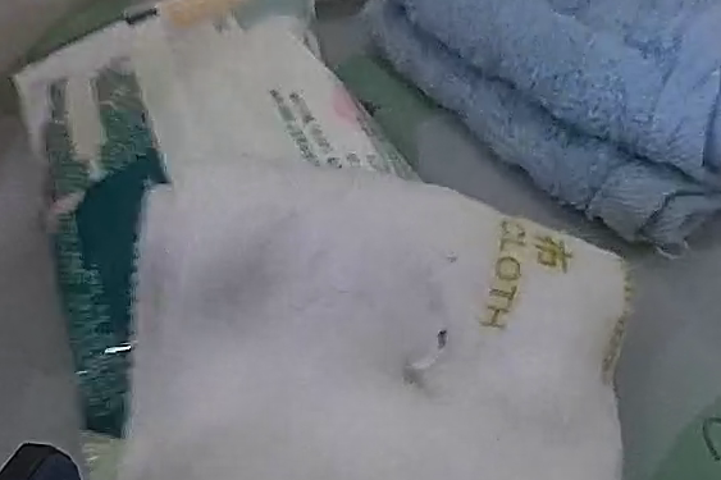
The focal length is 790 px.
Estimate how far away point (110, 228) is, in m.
0.157
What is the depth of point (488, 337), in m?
0.118
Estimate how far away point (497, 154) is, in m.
0.181
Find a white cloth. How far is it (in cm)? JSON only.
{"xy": [370, 371], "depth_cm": 11.9}
